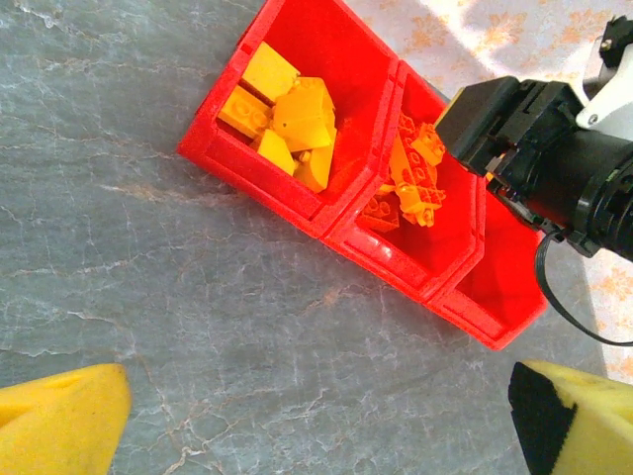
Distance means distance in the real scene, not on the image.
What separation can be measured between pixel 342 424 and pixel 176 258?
0.175m

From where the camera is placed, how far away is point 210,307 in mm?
260

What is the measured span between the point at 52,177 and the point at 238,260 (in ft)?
0.410

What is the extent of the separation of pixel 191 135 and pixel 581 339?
0.647m

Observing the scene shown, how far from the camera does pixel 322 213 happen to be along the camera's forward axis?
0.937 ft

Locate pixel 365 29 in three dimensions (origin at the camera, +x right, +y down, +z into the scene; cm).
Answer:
(4.6, -17.7, 32.8)

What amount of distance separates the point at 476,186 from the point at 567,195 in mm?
153

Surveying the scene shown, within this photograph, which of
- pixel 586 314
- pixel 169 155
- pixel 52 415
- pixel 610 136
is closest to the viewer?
pixel 52 415

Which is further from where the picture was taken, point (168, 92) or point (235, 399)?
point (168, 92)

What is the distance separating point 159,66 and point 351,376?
0.282 meters

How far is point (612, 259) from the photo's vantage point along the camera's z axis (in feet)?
2.294

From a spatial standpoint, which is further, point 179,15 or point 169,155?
point 179,15

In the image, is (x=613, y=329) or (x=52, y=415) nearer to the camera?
(x=52, y=415)

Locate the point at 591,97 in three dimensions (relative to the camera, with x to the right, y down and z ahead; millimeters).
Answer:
(179, -90, 245)

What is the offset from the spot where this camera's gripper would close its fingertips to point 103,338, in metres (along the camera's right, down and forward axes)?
(-0.118, 0.022, 0.123)

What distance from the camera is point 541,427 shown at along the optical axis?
8.0 centimetres

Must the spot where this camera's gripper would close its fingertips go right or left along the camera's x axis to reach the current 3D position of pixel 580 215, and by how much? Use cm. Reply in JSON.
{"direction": "right", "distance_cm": 14.4}

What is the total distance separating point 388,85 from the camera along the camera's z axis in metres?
0.324

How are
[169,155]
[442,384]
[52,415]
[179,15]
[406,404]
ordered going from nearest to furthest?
[52,415], [169,155], [179,15], [406,404], [442,384]

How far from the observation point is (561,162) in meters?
0.220

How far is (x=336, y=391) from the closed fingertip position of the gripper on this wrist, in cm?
22.4

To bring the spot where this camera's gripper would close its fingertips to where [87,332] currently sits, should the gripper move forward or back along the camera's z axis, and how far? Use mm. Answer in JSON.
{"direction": "forward", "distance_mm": 120}

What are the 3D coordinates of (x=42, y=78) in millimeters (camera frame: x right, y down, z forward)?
(-166, -98, 237)

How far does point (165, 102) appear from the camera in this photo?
28.4cm

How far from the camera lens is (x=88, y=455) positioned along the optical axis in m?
0.082

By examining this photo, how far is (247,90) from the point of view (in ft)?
1.015

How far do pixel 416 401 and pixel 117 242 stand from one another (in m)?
0.281
